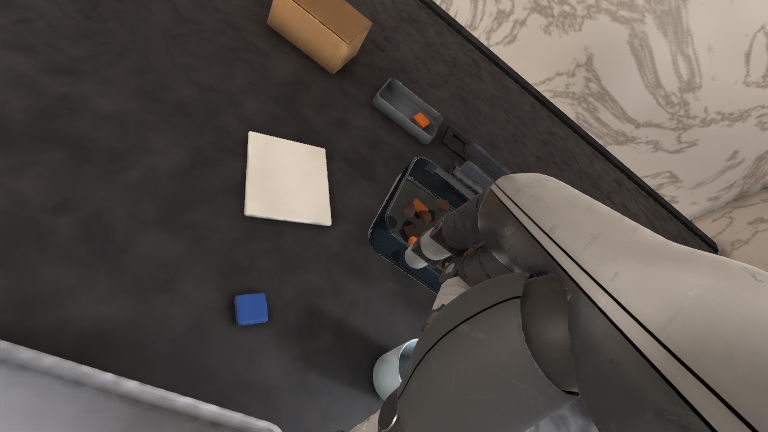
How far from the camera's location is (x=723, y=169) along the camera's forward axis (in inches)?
43.26

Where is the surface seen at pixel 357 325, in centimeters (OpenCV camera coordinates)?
(-2.9, 11.9, 37.9)

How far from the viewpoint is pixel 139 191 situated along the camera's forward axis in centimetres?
33.6

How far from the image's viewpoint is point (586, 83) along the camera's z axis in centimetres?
107.2

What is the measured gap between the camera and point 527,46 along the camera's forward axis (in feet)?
3.481

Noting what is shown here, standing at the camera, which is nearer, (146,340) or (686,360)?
(686,360)

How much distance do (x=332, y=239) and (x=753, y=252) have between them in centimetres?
127.7

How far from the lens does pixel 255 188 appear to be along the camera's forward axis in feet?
1.291

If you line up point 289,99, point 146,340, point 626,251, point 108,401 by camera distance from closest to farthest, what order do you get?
point 626,251 < point 108,401 < point 146,340 < point 289,99

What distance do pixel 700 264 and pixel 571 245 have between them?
0.029 meters

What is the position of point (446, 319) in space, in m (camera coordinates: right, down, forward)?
(0.020, 0.032, 0.109)

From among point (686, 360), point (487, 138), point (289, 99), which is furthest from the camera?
point (487, 138)

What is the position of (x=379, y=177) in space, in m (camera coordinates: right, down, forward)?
(-0.007, -0.056, 0.511)

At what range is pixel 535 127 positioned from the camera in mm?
885

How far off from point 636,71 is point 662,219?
1.420 ft

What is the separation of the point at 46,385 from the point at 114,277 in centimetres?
8.4

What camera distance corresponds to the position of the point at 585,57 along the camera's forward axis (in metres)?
1.028

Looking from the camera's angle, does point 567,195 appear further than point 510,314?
Yes

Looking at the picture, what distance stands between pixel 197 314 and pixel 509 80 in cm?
94.0

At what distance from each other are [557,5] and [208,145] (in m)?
1.021

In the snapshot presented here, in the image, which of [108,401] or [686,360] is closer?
[686,360]

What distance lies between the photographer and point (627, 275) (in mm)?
81

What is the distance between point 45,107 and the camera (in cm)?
33.2
